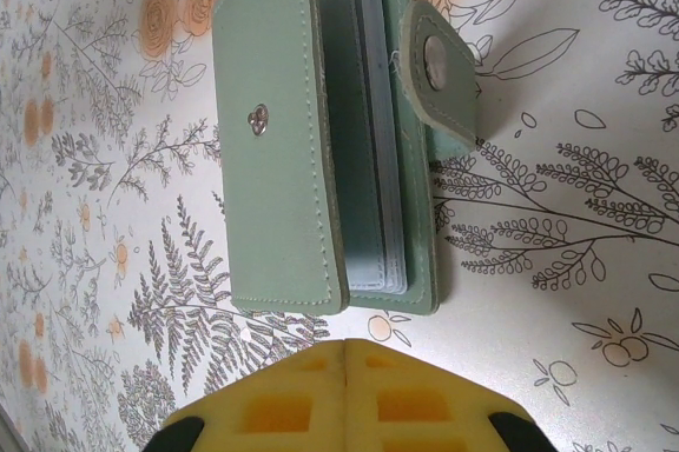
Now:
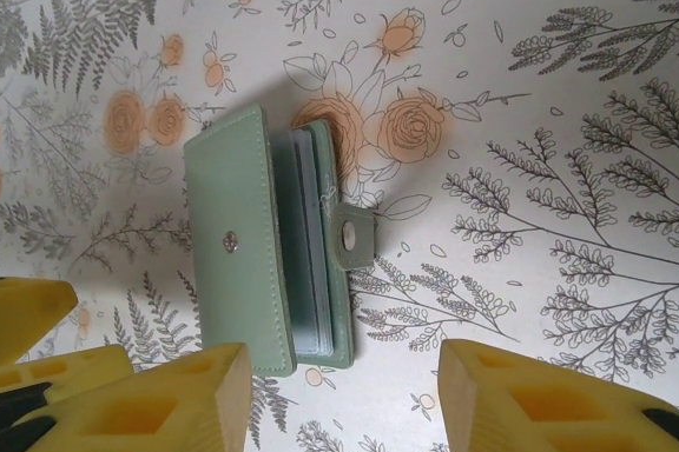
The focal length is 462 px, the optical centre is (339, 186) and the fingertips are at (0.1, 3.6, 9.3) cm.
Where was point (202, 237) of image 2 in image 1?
[226, 124]
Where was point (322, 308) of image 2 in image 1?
[391, 221]
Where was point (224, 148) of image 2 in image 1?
out of view
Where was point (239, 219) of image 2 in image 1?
[271, 85]
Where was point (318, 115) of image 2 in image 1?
out of view
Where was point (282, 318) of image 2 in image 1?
[327, 223]
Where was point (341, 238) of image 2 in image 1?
[422, 65]
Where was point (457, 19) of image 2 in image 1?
out of view
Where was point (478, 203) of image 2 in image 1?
[674, 22]
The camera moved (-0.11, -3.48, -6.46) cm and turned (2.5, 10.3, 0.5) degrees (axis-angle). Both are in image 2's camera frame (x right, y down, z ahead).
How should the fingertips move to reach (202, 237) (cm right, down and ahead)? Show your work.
In image 1: (226, 124)
Lens distortion: small
With the camera's turn undone = (226, 124) rotated by (-2.5, -10.3, -0.5) degrees = (133, 143)
Disparity in y = 143 − 237 = -94 px
Pixels from centre = 143 − 186 = -43 px
Depth = (focal length × move down − pixels from centre × move ahead) / disparity = (462 × (-3.48) − (-43) × (-6.46)) / (-94) = (-1607.76 − 277.78) / (-94) = -1885.54 / (-94) = 20.1 cm
Right of the camera = (x − centre x) × depth / focal length = (202 − 339) × 20.1 / 462 = -6.0 cm
Down from the camera = (y − centre y) × depth / focal length = (237 − 186) × 20.1 / 462 = 2.2 cm
From the fingertips = (right, down, depth) − fingertips = (-6.0, 2.2, 20.1) − (0.1, 3.6, 9.3) = (-6.1, -1.4, 10.8) cm
Would closing now pinch that exact spot? no
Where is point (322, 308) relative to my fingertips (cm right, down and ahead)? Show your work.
In image 1: (391, 221)
Lens distortion: small
With the camera's turn undone = (391, 221) rotated by (-2.5, -10.3, -0.5) degrees = (308, 241)
Disparity in y = 241 − 308 = -67 px
Pixels from centre = 241 − 186 = 55 px
Depth = (focal length × move down − pixels from centre × move ahead) / disparity = (462 × (-3.48) − 55 × (-6.46)) / (-67) = (-1607.76 − (-355.3)) / (-67) = -1252.46 / (-67) = 18.7 cm
Right of the camera = (x − centre x) × depth / focal length = (322 − 339) × 18.7 / 462 = -0.7 cm
Down from the camera = (y − centre y) × depth / focal length = (308 − 186) × 18.7 / 462 = 4.9 cm
From the fingertips = (right, down, depth) − fingertips = (-0.7, 4.9, 18.7) − (0.1, 3.6, 9.3) = (-0.8, 1.3, 9.4) cm
Would closing now pinch that exact spot? no
